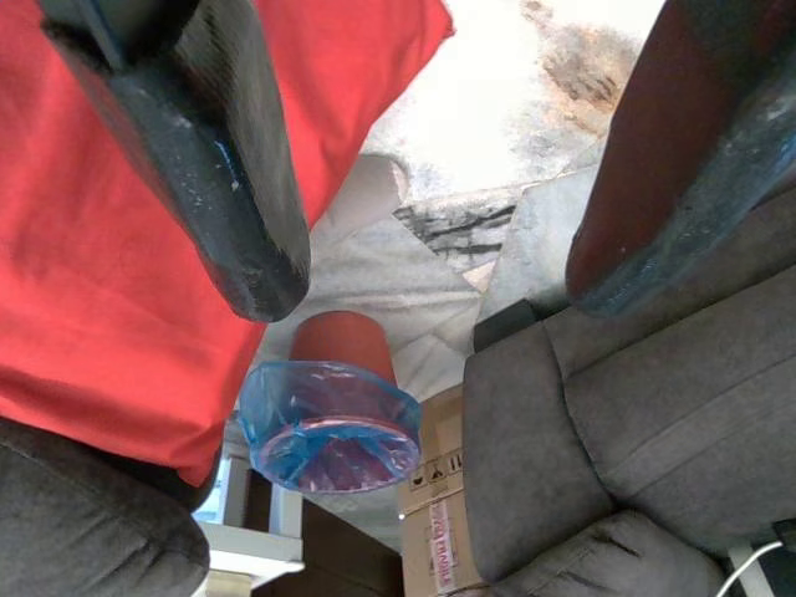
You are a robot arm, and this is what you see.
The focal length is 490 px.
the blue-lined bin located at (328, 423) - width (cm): 31.4
